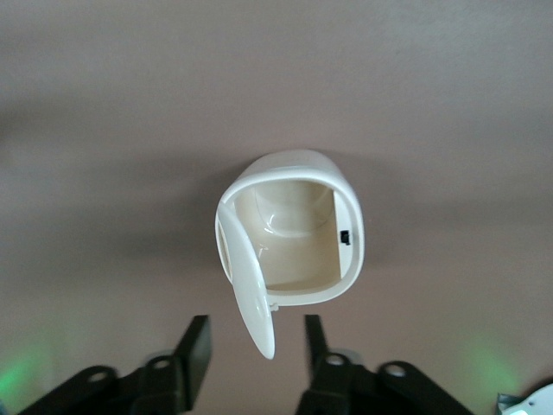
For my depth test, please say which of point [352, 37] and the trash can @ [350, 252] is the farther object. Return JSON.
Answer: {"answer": "point [352, 37]"}
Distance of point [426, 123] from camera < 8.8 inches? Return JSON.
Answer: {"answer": false}
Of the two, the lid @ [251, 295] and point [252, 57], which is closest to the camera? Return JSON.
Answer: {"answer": "lid @ [251, 295]"}
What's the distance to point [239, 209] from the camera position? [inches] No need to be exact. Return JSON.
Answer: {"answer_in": 12}
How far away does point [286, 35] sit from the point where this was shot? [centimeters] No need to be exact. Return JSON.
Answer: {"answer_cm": 36}
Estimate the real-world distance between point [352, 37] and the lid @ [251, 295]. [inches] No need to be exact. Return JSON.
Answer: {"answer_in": 11}
